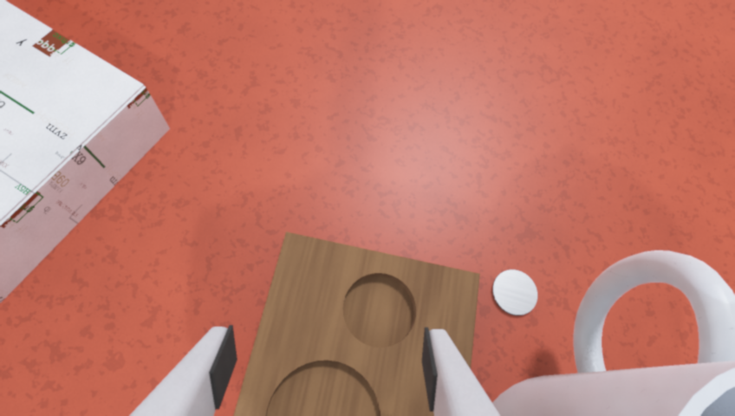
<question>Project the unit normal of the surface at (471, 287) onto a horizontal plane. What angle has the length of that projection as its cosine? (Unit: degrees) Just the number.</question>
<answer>90</answer>
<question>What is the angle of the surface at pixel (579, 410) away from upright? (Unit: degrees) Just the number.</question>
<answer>0</answer>
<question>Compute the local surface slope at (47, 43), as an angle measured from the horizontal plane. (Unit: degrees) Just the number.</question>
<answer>0</answer>
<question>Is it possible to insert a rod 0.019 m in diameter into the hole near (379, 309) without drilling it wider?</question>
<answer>Yes</answer>
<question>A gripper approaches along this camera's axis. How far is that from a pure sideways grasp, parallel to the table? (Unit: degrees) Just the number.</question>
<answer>67</answer>
